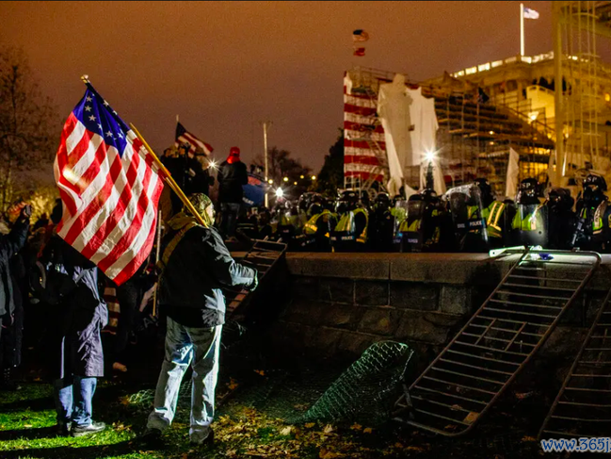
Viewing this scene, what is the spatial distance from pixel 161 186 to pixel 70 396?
2349 mm

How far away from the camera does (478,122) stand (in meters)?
33.8

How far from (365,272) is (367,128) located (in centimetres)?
2504

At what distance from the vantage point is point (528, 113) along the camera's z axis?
135 feet

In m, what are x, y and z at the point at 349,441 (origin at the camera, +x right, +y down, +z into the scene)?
(0.42, 2.00, 5.51)

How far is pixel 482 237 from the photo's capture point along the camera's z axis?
9869mm

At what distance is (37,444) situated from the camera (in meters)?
5.72

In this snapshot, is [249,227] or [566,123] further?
[566,123]

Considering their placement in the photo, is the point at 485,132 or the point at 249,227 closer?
the point at 249,227

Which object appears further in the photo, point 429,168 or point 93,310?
point 429,168

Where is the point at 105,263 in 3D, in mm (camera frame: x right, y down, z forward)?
(-1947, 331, 5745)

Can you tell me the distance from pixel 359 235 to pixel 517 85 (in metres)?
39.6

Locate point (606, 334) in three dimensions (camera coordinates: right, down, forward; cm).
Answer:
(297, 103, 572)

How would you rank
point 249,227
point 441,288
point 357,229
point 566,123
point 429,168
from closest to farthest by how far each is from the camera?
point 441,288 < point 357,229 < point 249,227 < point 429,168 < point 566,123

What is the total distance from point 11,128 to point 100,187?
19.5m

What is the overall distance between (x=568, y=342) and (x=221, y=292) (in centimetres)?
359

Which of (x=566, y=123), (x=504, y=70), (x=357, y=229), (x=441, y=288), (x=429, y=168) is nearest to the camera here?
(x=441, y=288)

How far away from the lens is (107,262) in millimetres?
5757

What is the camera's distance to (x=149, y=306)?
9807mm

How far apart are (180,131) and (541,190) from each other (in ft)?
26.9

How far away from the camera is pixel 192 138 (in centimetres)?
1357

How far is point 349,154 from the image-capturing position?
1239 inches

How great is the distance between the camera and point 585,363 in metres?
5.31
